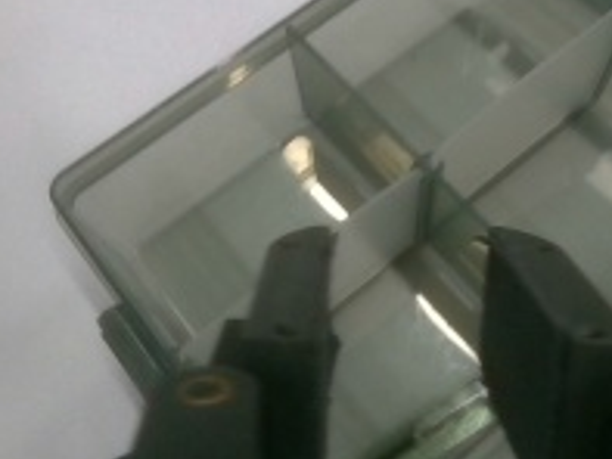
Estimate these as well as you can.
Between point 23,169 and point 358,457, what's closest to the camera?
Weighing point 23,169 against point 358,457 for camera distance, the nearer is point 358,457.

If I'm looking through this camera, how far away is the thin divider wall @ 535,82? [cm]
The thin divider wall @ 535,82 is at a depth of 14.6 centimeters.

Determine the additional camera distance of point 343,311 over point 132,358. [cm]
Along the optical axis, point 343,311 is offset behind point 132,358 by 2.6 centimeters.

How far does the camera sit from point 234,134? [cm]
The image puts point 234,134 at a depth of 17.2 centimeters.

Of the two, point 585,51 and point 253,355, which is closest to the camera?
Point 585,51 and point 253,355 differ in depth, and the closer of them is point 253,355.

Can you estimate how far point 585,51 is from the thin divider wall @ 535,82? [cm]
Taking depth into account, the thin divider wall @ 535,82 and point 585,51 are 1.6 centimeters apart.

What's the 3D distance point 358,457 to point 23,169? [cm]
Point 358,457 and point 23,169 are 12.4 centimeters apart.

